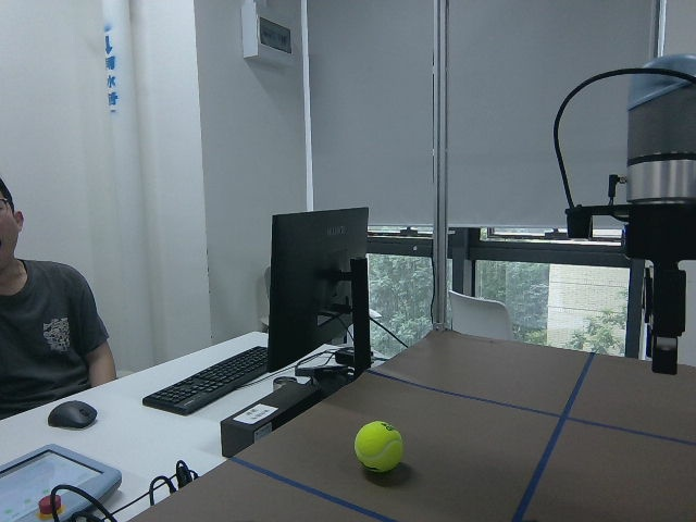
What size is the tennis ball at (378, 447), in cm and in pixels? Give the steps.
Real size ≈ 6.6 cm
Opposite edges: (378, 421), (378, 471)
Size in pixels = 471 - 421 = 50 px
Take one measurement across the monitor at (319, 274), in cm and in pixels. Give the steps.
Real size ≈ 31.7 cm
Opposite edges: (319, 211), (319, 346)
Size in pixels = 346 - 211 = 135 px
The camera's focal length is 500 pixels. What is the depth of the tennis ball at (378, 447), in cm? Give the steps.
Distance = focal length * real size / size in pixels = 500 * 6.6 / 50 = 66.0 cm
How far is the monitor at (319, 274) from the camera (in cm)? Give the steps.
Distance = focal length * real size / size in pixels = 500 * 31.7 / 135 = 117.4 cm
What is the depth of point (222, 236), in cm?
242.2
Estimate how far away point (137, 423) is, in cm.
109.6
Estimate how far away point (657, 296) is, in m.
0.493
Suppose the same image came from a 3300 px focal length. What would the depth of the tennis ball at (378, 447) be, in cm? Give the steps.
Distance = focal length * real size / size in pixels = 3300 * 6.6 / 50 = 435.6 cm
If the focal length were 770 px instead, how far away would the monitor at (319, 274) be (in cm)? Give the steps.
Distance = focal length * real size / size in pixels = 770 * 31.7 / 135 = 180.8 cm
